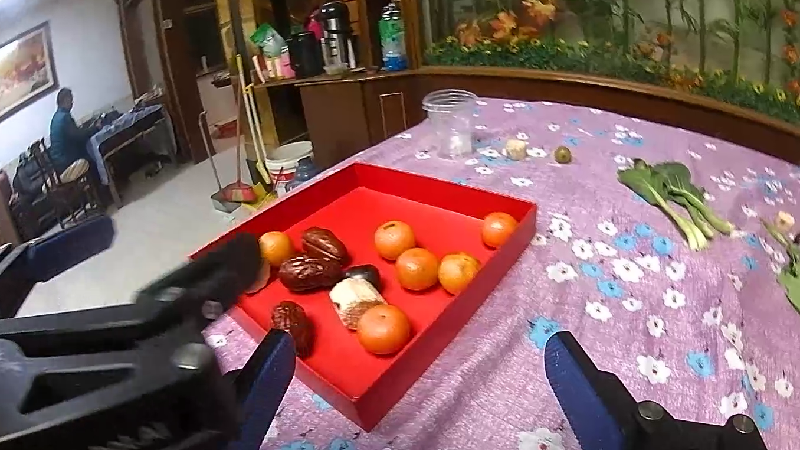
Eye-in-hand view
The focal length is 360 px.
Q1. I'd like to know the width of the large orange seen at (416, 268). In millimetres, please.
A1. Approx. 32 mm

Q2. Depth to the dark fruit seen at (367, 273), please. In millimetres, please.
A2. Approx. 274 mm

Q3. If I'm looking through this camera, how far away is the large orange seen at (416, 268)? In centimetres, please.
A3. Approx. 26.9 cm

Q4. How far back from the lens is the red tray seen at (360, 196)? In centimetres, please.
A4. Approx. 41.9 cm

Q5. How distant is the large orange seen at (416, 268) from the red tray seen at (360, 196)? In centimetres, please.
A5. Approx. 17.8 cm

